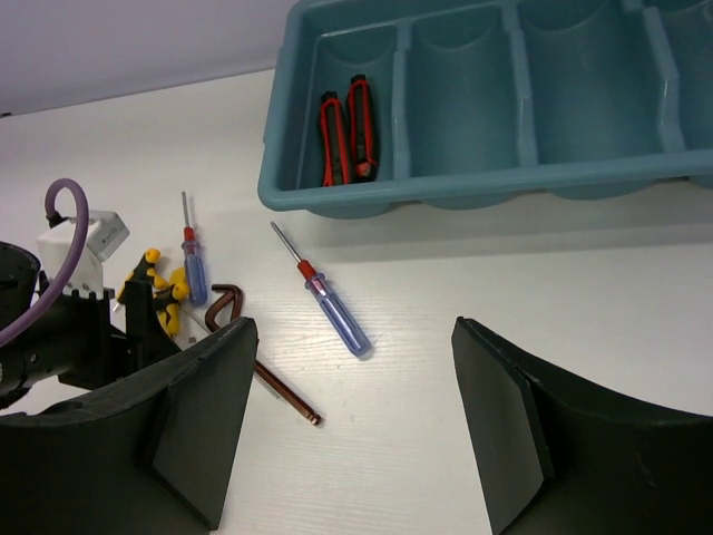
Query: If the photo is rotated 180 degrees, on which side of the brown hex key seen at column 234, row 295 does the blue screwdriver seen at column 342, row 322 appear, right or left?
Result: Left.
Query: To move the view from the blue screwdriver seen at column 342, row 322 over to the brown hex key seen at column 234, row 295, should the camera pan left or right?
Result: Left.
